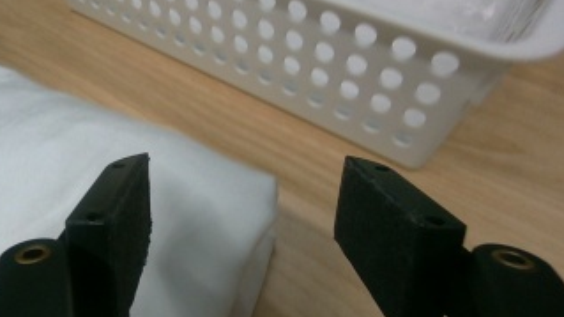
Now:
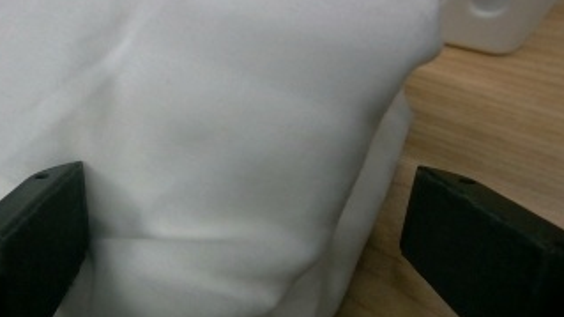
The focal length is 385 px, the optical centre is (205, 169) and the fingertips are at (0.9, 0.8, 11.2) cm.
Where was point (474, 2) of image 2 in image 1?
[396, 136]
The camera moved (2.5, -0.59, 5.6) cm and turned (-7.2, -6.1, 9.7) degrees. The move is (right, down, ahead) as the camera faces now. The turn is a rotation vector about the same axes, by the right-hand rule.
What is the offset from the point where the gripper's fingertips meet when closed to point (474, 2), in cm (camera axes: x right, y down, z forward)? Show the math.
Same point in image 1: (396, 136)
Lens distortion: small
Without the rotation = (396, 136) rotated by (7.2, 6.1, -9.7) degrees = (442, 44)
Shift in y = 44 - 2 = 42 px
Pixels from centre = 44 - 169 = -125 px
Depth = (focal length * move down - pixels from centre * move ahead) / shift = (385 * (-0.59) - (-125) * 5.6) / 42 = (-227.15 - (-700)) / 42 = 472.85 / 42 = 11.3 cm
Right of the camera = (x - centre x) * depth / focal length = (474 - 205) * 11.3 / 385 = 7.9 cm
Down from the camera = (y - centre y) * depth / focal length = (2 - 169) * 11.3 / 385 = -4.9 cm
From the fingertips = (right, down, depth) - fingertips = (7.9, -4.9, 11.3) - (0.9, 0.8, 11.2) = (7.0, -5.7, 0.1) cm
Between the fingers? no
